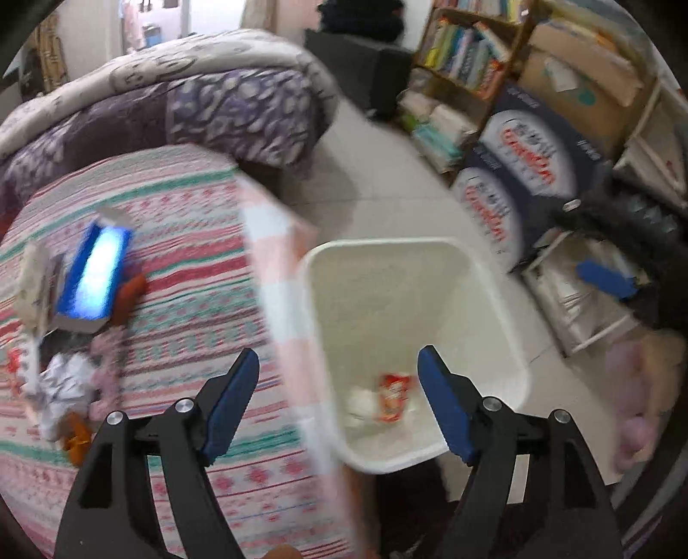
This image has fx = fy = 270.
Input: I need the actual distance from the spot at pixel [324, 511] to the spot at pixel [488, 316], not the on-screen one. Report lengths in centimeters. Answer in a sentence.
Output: The straight-line distance between the spot at pixel [324, 511] and the spot at pixel [488, 316] is 27.2 cm.
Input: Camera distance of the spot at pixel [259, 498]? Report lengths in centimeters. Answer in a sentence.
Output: In camera coordinates, the spot at pixel [259, 498] has a depth of 14.1 cm.
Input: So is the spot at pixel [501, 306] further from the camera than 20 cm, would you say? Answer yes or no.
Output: Yes.
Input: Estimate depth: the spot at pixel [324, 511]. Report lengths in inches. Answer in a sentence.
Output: The camera is separated from the spot at pixel [324, 511] by 5.6 in.
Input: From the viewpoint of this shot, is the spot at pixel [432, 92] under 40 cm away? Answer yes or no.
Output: No.
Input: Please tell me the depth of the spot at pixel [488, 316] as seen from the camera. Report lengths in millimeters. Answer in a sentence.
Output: Measured from the camera, the spot at pixel [488, 316] is 284 mm away.
